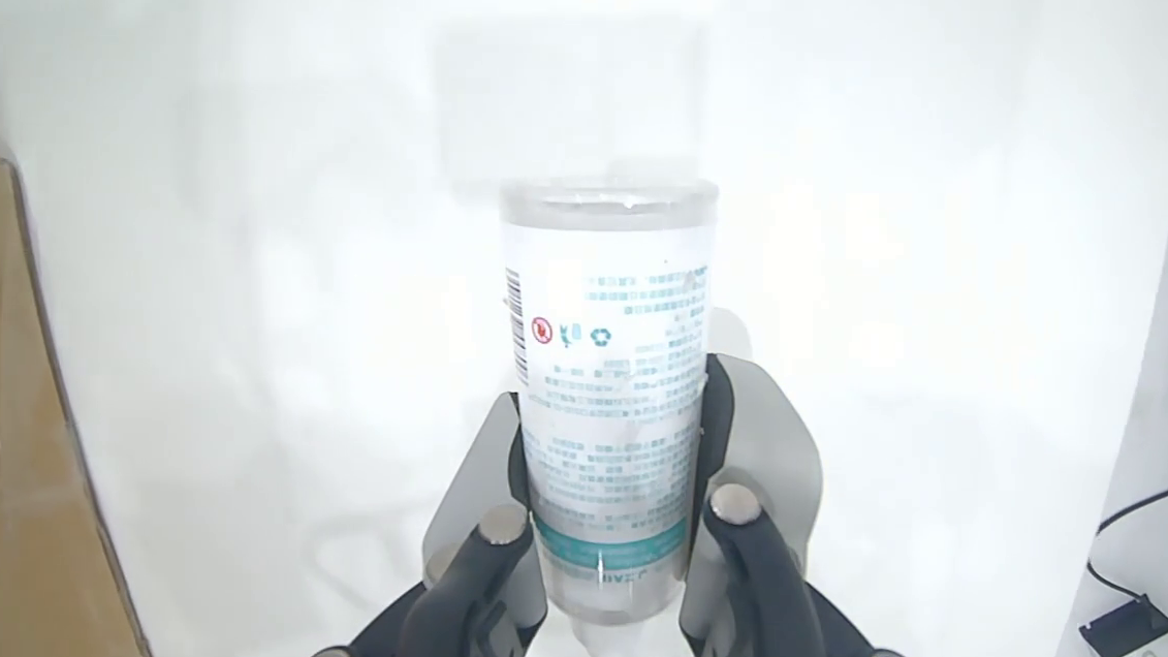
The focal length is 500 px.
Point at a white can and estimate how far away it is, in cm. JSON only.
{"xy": [608, 267], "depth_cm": 8.0}
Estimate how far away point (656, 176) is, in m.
0.126
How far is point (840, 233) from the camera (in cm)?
12.6
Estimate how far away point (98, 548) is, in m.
0.185
